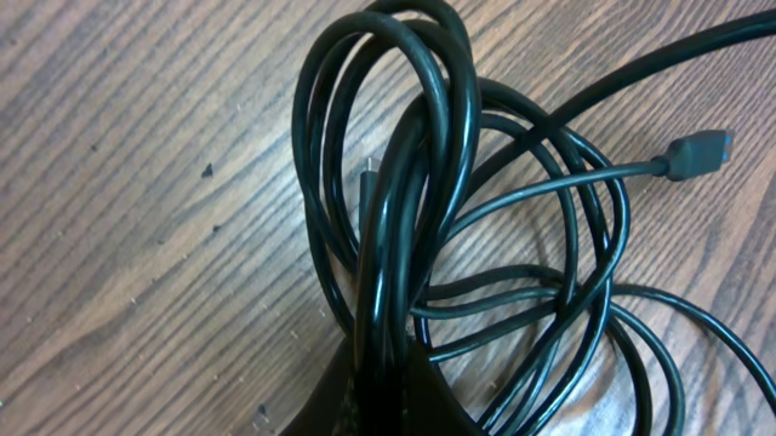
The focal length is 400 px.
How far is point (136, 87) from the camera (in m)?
0.157
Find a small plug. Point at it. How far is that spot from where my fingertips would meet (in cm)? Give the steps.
Where the fingertips would meet: pixel (385, 358), depth ≈ 9.5 cm
Small plug: pixel (696, 155), depth ≈ 15.1 cm
Ahead = object depth - fingertip depth = 15.1 - 9.5 = 5.6 cm
Right of the fingertips ≈ 12.0 cm
Down from the fingertips ≈ -5.8 cm
Straight-line distance = sqrt(ahead^2 + right^2 + down^2) = sqrt(5.6^2 + 12.0^2 + (-5.8)^2) = 14.5 cm
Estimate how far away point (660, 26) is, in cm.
17.2
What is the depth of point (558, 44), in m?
0.168
